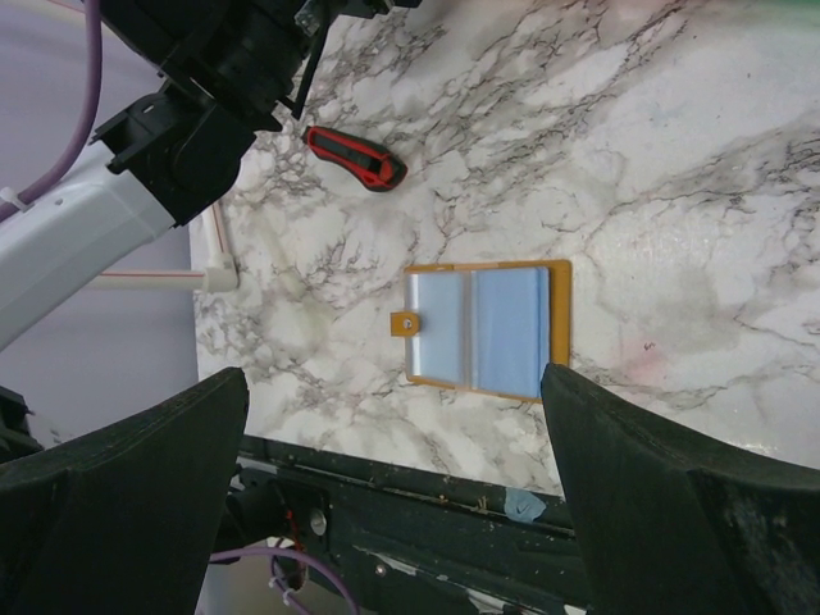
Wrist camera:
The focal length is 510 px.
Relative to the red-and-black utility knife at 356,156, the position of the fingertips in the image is lower.
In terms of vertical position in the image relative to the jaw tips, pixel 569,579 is further down.
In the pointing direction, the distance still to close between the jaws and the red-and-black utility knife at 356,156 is 33.7 cm.
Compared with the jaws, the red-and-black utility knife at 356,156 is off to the left.
